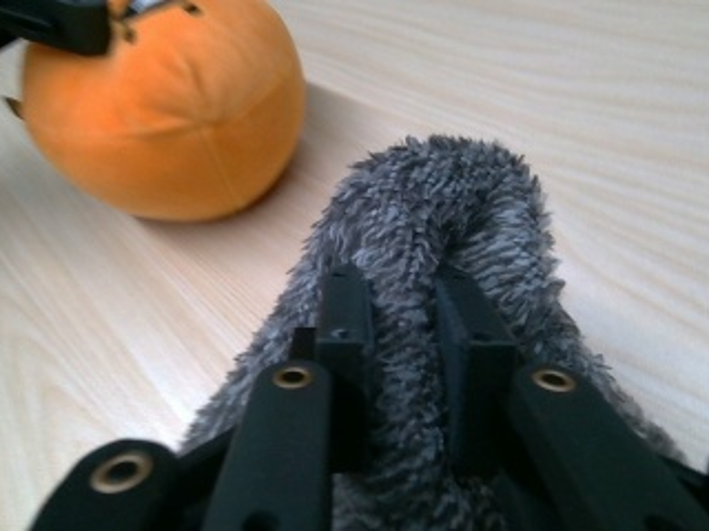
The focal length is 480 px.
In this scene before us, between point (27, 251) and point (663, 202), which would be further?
point (27, 251)

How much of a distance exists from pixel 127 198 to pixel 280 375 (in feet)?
0.562

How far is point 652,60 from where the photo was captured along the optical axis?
245 millimetres

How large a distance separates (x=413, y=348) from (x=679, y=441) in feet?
0.355

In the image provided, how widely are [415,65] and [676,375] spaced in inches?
8.66

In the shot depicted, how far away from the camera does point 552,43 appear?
0.897 ft

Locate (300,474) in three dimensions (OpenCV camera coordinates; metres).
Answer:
(-0.006, 0.022, 0.051)

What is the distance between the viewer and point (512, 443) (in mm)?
66

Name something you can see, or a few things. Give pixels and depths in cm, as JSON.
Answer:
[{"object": "grey fuzzy cloth", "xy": [433, 233], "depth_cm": 10.0}]

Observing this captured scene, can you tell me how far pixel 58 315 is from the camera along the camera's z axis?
0.767ft

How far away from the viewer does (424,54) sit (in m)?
0.298

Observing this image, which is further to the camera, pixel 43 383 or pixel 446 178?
pixel 43 383

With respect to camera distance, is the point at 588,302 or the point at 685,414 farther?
the point at 588,302

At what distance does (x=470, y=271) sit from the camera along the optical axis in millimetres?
103

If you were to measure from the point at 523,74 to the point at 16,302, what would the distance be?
11.65 inches

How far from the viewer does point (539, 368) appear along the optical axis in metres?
0.070

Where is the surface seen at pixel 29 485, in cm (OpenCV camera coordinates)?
(-12.4, 8.4, 18.1)

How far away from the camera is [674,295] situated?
168 millimetres
